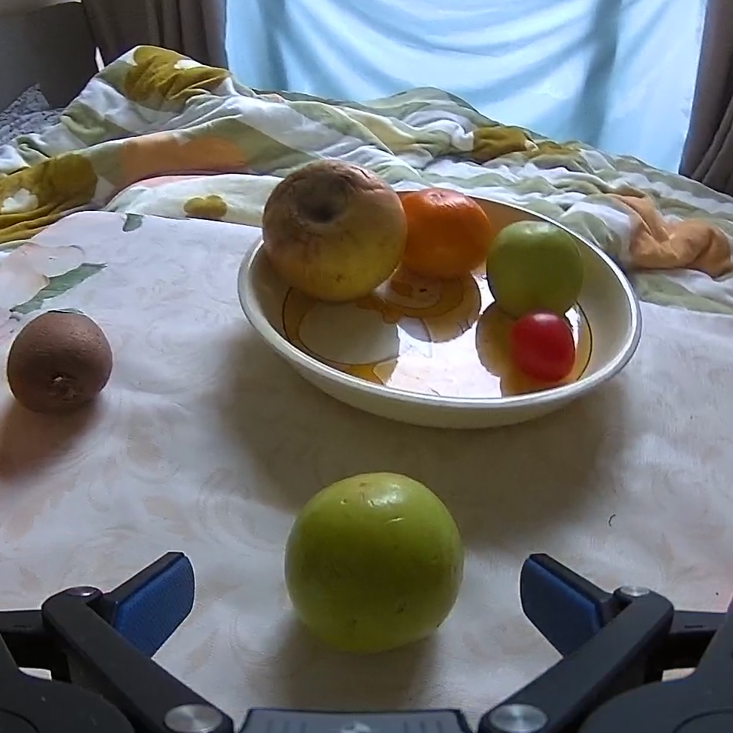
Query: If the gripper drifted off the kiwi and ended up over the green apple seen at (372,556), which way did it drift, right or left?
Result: Right.
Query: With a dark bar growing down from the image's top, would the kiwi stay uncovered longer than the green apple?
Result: No.
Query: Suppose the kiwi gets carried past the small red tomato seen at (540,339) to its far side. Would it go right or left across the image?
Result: Right.
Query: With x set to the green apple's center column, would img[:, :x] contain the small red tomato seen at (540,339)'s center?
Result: No.
